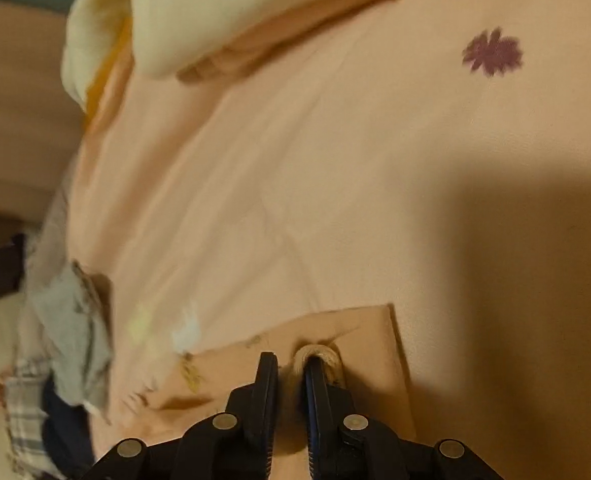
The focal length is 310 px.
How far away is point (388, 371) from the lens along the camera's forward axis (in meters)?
0.092

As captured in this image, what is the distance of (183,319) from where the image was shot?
0.697 feet

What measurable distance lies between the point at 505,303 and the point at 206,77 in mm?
250

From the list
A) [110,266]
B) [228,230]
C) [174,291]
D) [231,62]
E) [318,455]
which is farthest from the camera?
[110,266]

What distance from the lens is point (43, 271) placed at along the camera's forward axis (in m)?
0.724

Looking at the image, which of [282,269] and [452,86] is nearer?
[452,86]

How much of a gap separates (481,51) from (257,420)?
0.145 m

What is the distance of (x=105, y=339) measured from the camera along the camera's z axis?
406 millimetres

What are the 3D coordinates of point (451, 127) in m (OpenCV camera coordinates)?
(0.053, -0.040, 0.094)

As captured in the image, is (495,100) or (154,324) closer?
(495,100)

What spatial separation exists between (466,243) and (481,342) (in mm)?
30

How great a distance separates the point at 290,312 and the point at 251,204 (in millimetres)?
67

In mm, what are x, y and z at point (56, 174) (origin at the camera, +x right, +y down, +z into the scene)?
(-1019, -323, 1045)

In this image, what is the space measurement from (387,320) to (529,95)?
9.2 centimetres

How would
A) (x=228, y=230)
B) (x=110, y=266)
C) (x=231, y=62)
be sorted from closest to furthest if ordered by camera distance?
(x=228, y=230) → (x=231, y=62) → (x=110, y=266)

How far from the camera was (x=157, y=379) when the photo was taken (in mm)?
235

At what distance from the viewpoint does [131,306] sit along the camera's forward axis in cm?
32.0

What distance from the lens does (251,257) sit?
162 mm

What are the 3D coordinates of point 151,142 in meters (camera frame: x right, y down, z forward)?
(-0.140, -0.100, 0.276)

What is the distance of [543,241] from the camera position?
67mm

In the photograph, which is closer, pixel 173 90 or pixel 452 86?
pixel 452 86

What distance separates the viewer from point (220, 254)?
0.188 metres

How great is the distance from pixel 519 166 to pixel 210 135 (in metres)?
0.226
